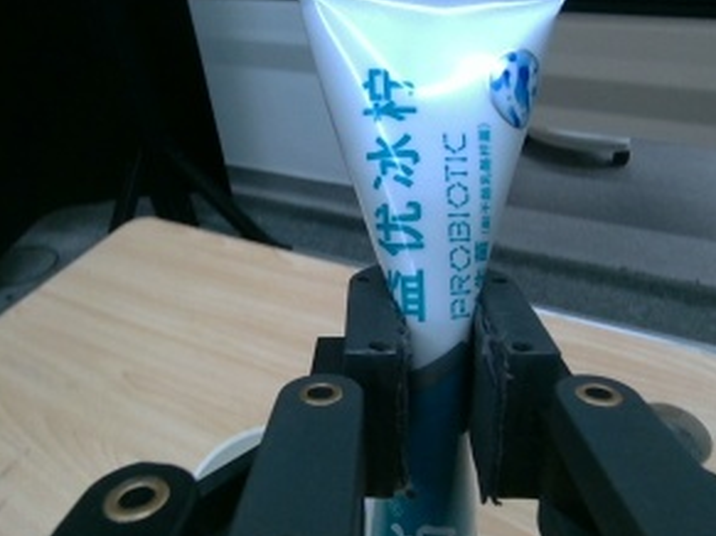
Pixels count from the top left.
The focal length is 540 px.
[request] Is the toothpaste tube near (439, 190) nearer the camera than the point at (626, 291), or is it the reverse?
(a) the toothpaste tube near (439, 190)
(b) the point at (626, 291)
[reply] a
[request] What distance is the point at (525, 183) from the camera at?
(a) 1.68 m
(b) 1.00 m
[reply] a
[request] I'm wondering how far the point at (525, 183) is from the toothpaste tube near (439, 190).
(a) 1.71 m
(b) 1.11 m
[reply] a
[request] How far off is the point at (87, 79) from whoever took this picture?
(a) 2.82 m
(b) 1.34 m
[reply] b
[request] Compute the norm of the vector from the point at (131, 6) to the point at (549, 264).
(a) 0.70 m
(b) 0.42 m
(c) 1.17 m
(d) 0.25 m
[reply] c
